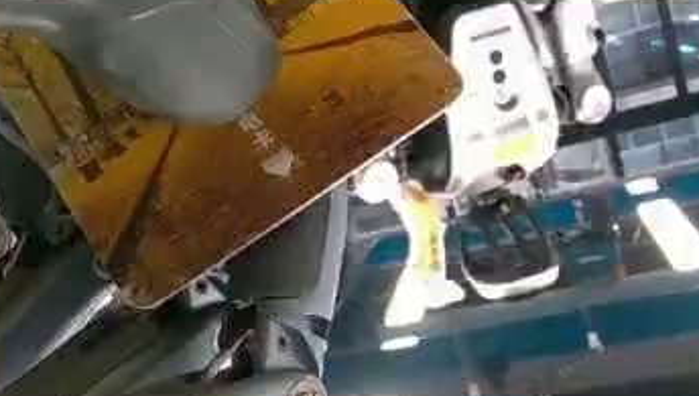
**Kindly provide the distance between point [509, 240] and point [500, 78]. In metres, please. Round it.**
0.4

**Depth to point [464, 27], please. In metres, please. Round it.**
1.9

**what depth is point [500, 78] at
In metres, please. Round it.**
1.9

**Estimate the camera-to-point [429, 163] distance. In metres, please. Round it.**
1.9

